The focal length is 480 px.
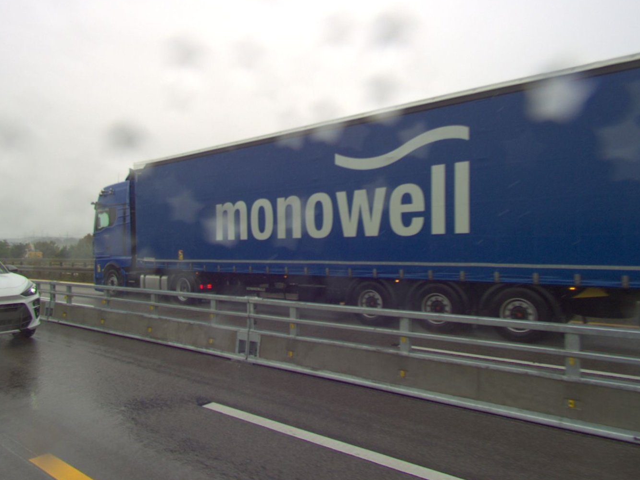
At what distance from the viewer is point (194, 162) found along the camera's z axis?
1218 centimetres

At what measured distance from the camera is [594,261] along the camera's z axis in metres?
7.17

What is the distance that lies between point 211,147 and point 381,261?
17.7ft

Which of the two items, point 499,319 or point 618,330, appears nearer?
point 618,330

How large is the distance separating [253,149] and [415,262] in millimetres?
4601

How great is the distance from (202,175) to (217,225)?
4.54ft

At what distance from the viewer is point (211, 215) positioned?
11.6m

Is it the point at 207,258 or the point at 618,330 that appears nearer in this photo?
the point at 618,330

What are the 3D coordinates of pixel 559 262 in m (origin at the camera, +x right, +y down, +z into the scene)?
(3.47, 0.33, 7.41)

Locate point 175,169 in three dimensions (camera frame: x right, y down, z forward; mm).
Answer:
(-3921, -1856, 12675)

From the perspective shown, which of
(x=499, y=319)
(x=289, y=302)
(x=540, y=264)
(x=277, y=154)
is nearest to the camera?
(x=499, y=319)

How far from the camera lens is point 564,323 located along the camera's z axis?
4200 mm

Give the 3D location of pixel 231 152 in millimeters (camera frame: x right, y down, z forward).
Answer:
(-2143, -2047, 11397)

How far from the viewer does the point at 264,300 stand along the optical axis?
6116mm

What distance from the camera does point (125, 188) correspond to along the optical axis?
555 inches

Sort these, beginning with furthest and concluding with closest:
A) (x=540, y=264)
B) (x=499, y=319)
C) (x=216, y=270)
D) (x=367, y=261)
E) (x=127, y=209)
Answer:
(x=127, y=209) > (x=216, y=270) > (x=367, y=261) > (x=540, y=264) > (x=499, y=319)

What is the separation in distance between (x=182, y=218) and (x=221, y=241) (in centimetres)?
174

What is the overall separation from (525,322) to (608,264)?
3.53 metres

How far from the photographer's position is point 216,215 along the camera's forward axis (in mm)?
11467

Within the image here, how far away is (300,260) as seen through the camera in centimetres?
1019

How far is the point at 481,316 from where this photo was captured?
4553mm

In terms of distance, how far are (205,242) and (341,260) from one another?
4060 mm

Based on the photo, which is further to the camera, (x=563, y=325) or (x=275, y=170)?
(x=275, y=170)
